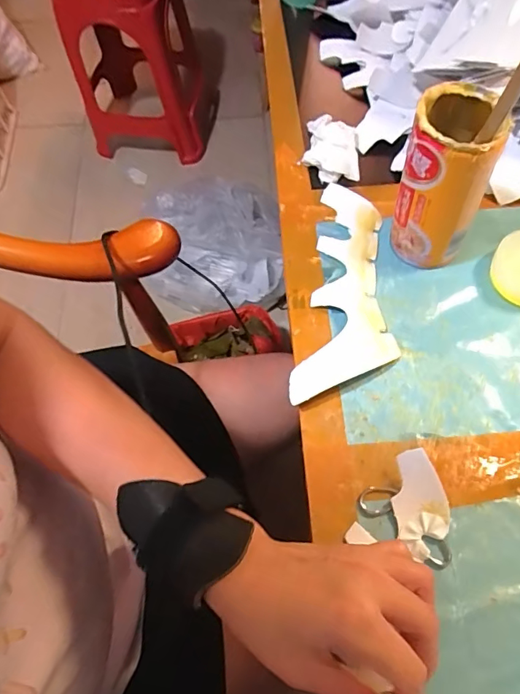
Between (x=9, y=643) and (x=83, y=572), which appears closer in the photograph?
(x=9, y=643)

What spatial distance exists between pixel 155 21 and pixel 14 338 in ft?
3.97

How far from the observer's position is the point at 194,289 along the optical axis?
1.26 metres

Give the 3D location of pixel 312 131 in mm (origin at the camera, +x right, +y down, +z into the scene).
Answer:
(63, -206, 484)

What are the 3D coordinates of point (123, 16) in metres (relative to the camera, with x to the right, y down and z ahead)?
(-0.277, -0.721, 1.204)

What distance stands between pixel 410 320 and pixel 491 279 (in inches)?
3.12

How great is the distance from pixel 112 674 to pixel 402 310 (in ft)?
1.23

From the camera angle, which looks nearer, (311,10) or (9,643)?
(9,643)

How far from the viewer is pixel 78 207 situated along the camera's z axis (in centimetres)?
160.6

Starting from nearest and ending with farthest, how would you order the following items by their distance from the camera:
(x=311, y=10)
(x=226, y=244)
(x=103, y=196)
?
(x=311, y=10) < (x=226, y=244) < (x=103, y=196)

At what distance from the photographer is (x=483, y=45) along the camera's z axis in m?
0.41

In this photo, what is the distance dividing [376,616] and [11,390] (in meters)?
0.24

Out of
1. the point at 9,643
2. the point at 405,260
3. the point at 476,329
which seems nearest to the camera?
the point at 9,643

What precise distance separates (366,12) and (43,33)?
5.160 feet

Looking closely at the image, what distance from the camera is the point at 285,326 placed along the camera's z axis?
1288mm

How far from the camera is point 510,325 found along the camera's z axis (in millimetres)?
356

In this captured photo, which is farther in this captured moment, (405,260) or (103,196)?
(103,196)

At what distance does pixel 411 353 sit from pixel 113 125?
51.61 inches

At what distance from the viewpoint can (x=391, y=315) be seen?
37.8 cm

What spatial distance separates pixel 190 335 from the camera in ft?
3.60

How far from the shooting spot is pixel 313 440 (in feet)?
1.09

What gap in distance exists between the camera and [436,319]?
1.224 ft

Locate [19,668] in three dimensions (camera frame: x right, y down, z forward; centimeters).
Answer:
(-12.3, 17.5, 24.2)
